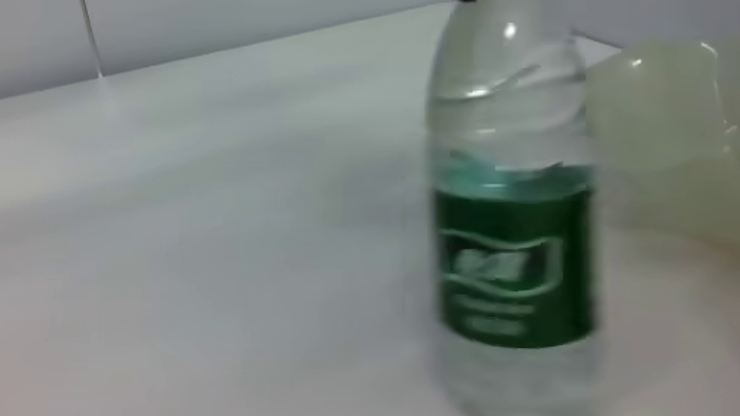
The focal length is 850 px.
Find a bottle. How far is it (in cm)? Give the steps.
Pixel: (510, 149)
Opposite edges: (432, 177), (593, 169)
Apparent span = √((593 − 432)² + (177 − 169)²) = 161 px
Actual span ≈ 5.6 cm
Depth = focal length × actual span / apparent span = 850 × 5.6 / 161 = 29.6 cm
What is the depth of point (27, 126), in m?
0.733
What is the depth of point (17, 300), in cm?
46.1
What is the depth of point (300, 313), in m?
0.413
